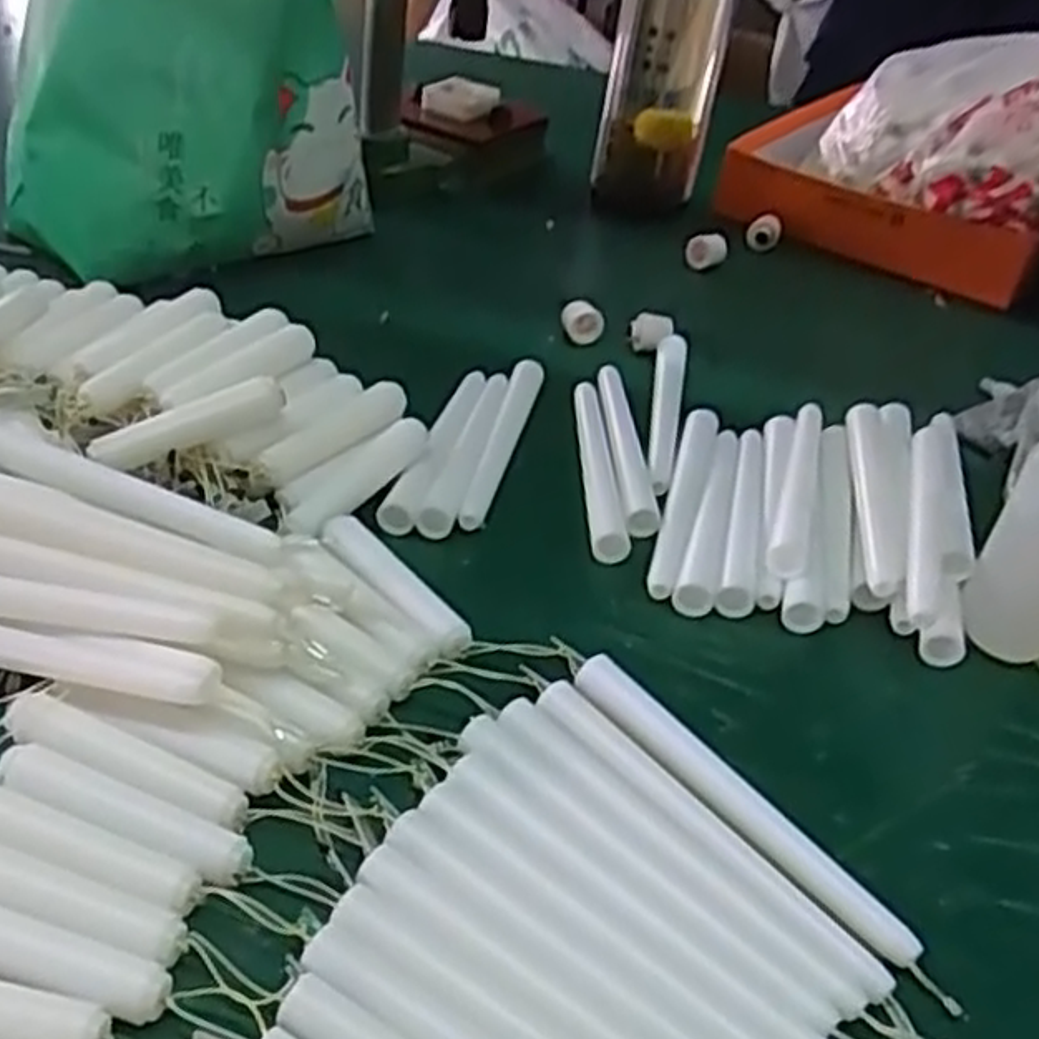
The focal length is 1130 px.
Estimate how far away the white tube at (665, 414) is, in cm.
61.2
